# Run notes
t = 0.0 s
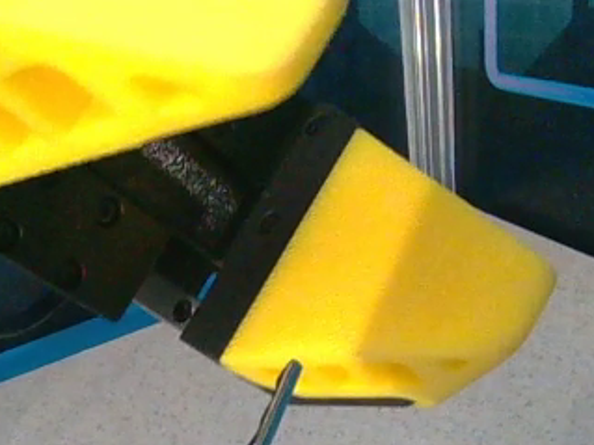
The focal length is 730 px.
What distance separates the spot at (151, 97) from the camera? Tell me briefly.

Roughly 7.6 cm.

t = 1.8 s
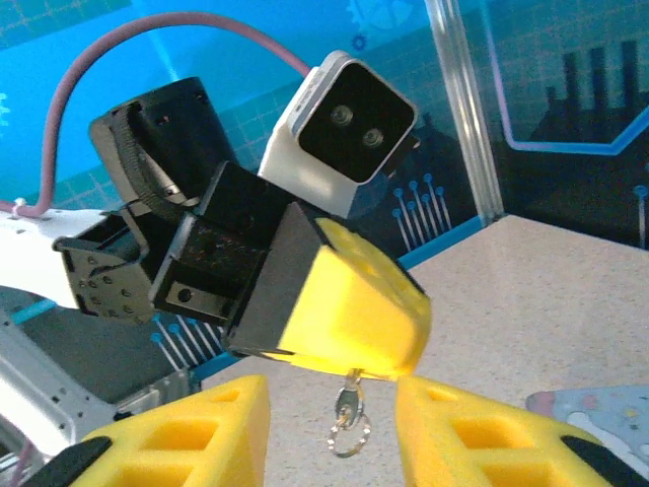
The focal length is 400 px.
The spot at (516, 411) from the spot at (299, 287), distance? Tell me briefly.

Roughly 6.9 cm.

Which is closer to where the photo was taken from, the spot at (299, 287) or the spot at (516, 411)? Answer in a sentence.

The spot at (516, 411) is closer.

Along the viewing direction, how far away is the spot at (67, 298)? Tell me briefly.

Roughly 27.3 cm from the viewpoint.

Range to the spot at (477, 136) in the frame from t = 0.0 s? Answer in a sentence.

I'd say 88.2 cm.

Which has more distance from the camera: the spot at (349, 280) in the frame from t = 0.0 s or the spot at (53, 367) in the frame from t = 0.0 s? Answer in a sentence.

The spot at (53, 367) in the frame from t = 0.0 s is the farther one.

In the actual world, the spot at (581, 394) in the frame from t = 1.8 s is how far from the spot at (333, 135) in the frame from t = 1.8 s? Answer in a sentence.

It's about 33.3 cm.

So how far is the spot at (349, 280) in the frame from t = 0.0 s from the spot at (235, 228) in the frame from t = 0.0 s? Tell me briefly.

About 4.0 cm, straight-line.

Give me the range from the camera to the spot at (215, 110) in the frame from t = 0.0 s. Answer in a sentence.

I'd say 7.5 cm.

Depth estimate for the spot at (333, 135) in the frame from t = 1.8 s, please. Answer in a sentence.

I'd estimate 17.4 cm.

